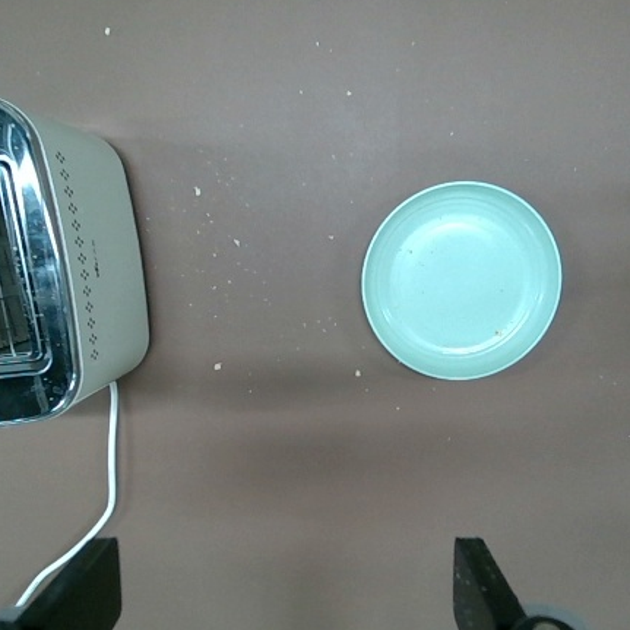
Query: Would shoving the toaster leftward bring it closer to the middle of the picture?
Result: no
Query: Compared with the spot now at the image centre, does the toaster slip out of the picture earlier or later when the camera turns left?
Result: later
